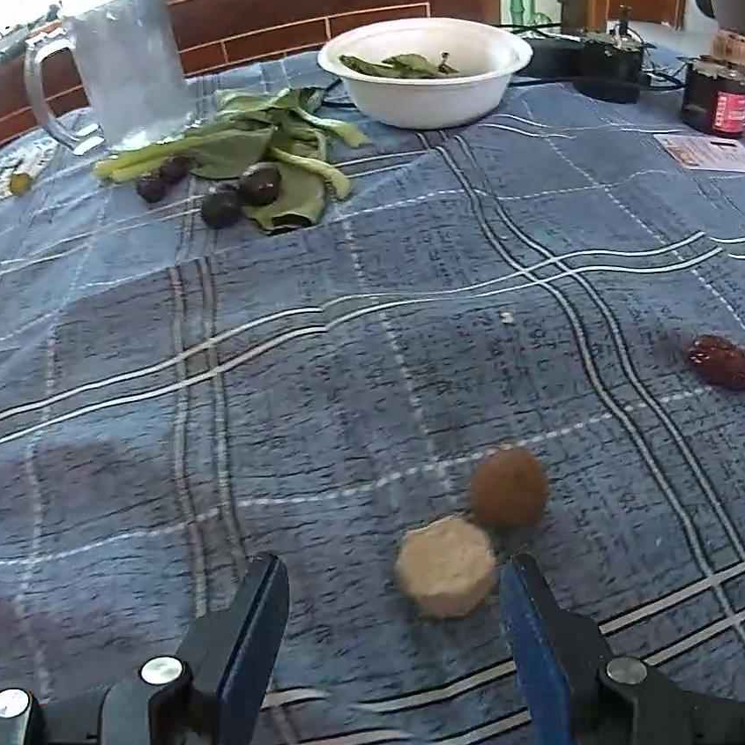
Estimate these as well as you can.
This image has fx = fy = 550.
1. Planning a pinch grasp on the brown round fruit at pixel [511, 486]: how wide is it? Use m.
About 0.024 m
2. depth from camera for the card at pixel [708, 152]
Use m.
About 0.314 m
3. Which of the cloth at pixel [636, 285] and the white bowl at pixel [426, 84] is at the front, depth-wise?
The cloth
4. How far does the camera sit from the dark jar at pixel [716, 94]? Use m.
About 0.313 m
